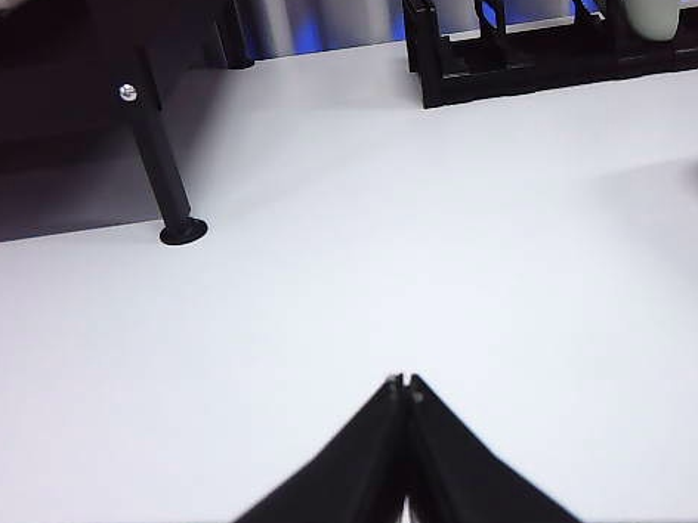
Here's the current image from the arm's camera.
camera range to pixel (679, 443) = 23.7 cm
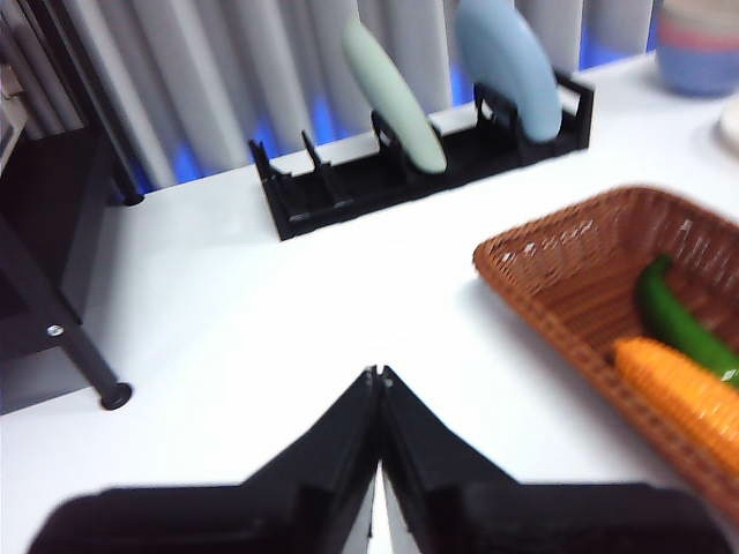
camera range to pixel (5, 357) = 38.1 cm
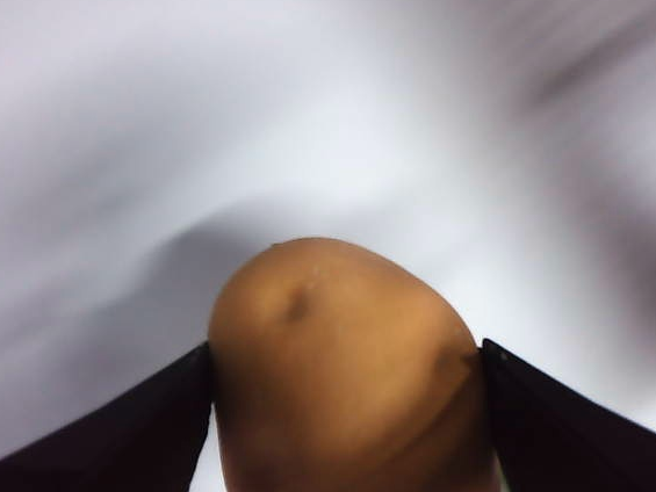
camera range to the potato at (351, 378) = 10.1 cm
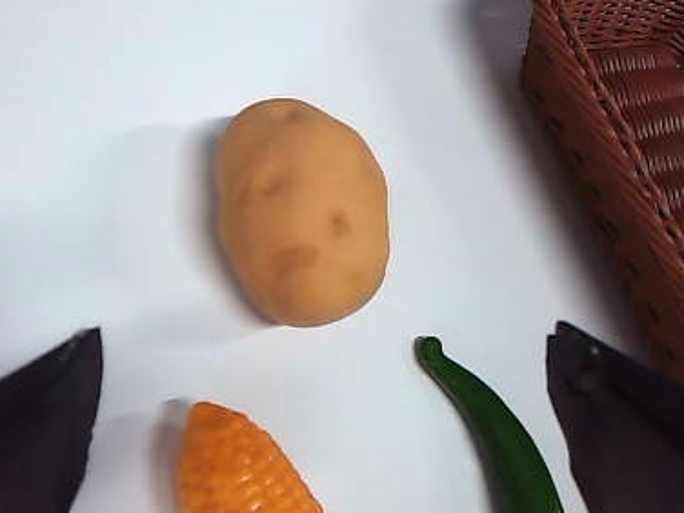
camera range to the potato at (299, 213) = 29.0 cm
